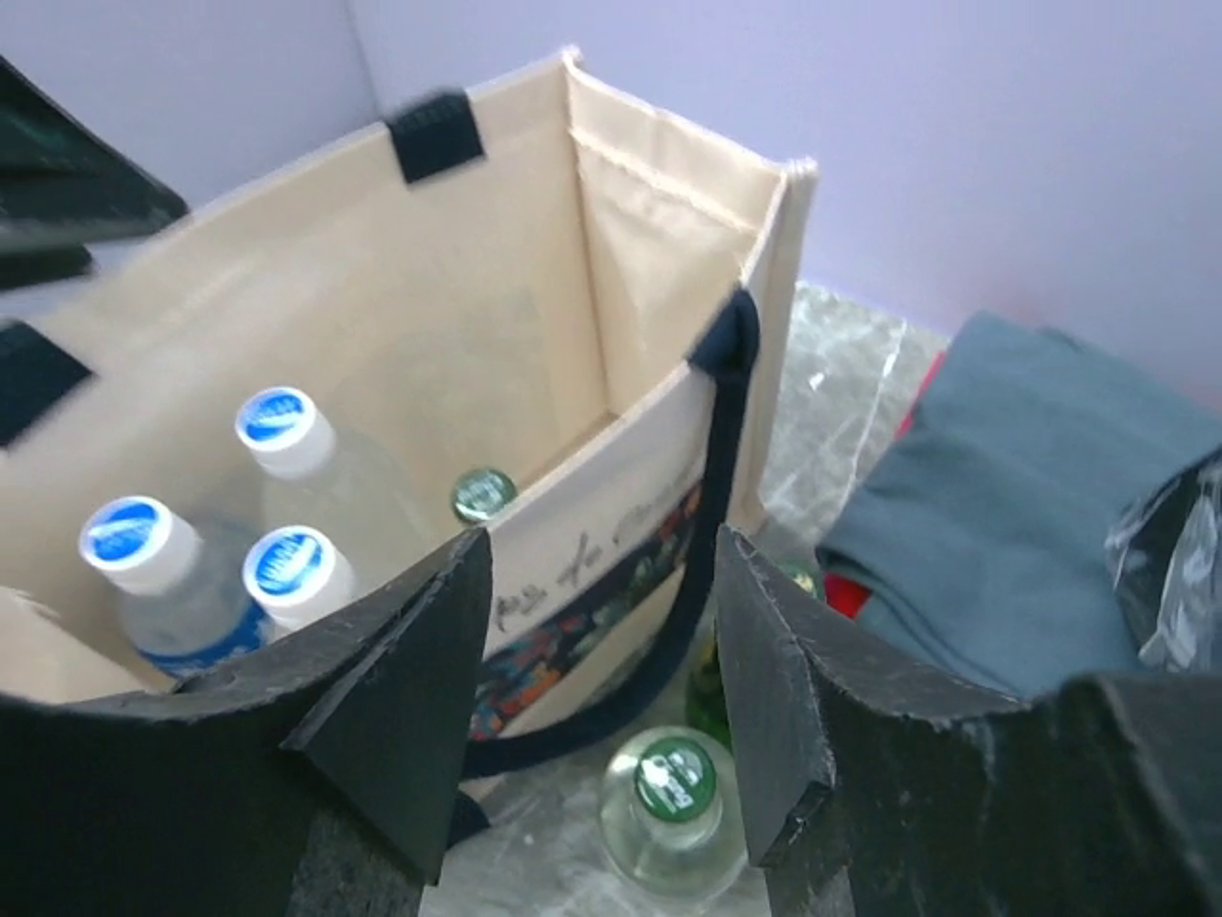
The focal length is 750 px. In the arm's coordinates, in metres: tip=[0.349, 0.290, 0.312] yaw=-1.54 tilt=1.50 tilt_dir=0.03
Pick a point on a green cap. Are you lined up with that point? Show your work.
Green cap: at (676, 774)
Where the gripper would land if it went straight down: (643, 756)
Offset right in the image ≈ 0.013 m
Offset up in the image ≈ -0.012 m
Image right, in the arm's axes = (cos(yaw), sin(yaw)) = (cos(-1.54), sin(-1.54)) = (0.031, -1.000)
Image up, in the arm's axes = (-sin(yaw), cos(yaw)) = (1.000, 0.031)
Move = offset right × image right + offset up × image up = 0.013 × (0.031, -1.000) + (-0.012) × (1.000, 0.031) = (-0.012, -0.013) m
Goal = tip + move = (0.349, 0.290) + (-0.012, -0.013) = (0.337, 0.277) m
Distance to move = √((-0.012)² + (-0.013)²) = 0.018 m
Lined up (within 0.02 m)? 0.018 < 0.02, so yes
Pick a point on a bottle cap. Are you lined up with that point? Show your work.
Bottle cap: at (134, 539)
Where the gripper would land if it went straight down: (643, 756)
Offset right in the image ≈ -0.176 m
Offset up in the image ≈ 0.057 m
Image right, in the arm's axes = (cos(yaw), sin(yaw)) = (cos(-1.54), sin(-1.54)) = (0.031, -1.000)
Image up, in the arm's axes = (-sin(yaw), cos(yaw)) = (1.000, 0.031)
Move = offset right × image right + offset up × image up = -0.176 × (0.031, -1.000) + 0.057 × (1.000, 0.031) = (0.052, 0.178) m
Goal = tip + move = (0.349, 0.290) + (0.052, 0.178) = (0.401, 0.468) m
Distance to move = √(0.052² + 0.178²) = 0.185 m
Lined up (within 0.02 m)? 0.185 ≥ 0.02, so no
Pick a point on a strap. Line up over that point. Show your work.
Strap: at (728, 352)
Where the gripper would land if it went straight down: (643, 756)
Offset right in the image ≈ 0.034 m
Offset up in the image ≈ 0.093 m
Image right, in the arm's axes = (cos(yaw), sin(yaw)) = (cos(-1.54), sin(-1.54)) = (0.031, -1.000)
Image up, in the arm's axes = (-sin(yaw), cos(yaw)) = (1.000, 0.031)
Move = offset right × image right + offset up × image up = 0.034 × (0.031, -1.000) + 0.093 × (1.000, 0.031) = (0.094, -0.031) m
Goal = tip + move = (0.349, 0.290) + (0.094, -0.031) = (0.443, 0.259) m
Distance to move = √(0.094² + (-0.031)²) = 0.099 m
Lined up before the move (within 0.02 m)? 0.099 ≥ 0.02, so no
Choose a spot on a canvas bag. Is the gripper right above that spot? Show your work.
Canvas bag: at (489, 276)
Where the gripper would land if it went straight down: (643, 756)
Offset right in the image ≈ -0.075 m
Offset up in the image ≈ 0.226 m
Image right, in the arm's axes = (cos(yaw), sin(yaw)) = (cos(-1.54), sin(-1.54)) = (0.031, -1.000)
Image up, in the arm's axes = (-sin(yaw), cos(yaw)) = (1.000, 0.031)
Move = offset right × image right + offset up × image up = -0.075 × (0.031, -1.000) + 0.226 × (1.000, 0.031) = (0.224, 0.082) m
Goal = tip + move = (0.349, 0.290) + (0.224, 0.082) = (0.573, 0.372) m
Distance to move = √(0.224² + 0.082²) = 0.239 m
Lined up (within 0.02 m)? 0.239 ≥ 0.02, so no
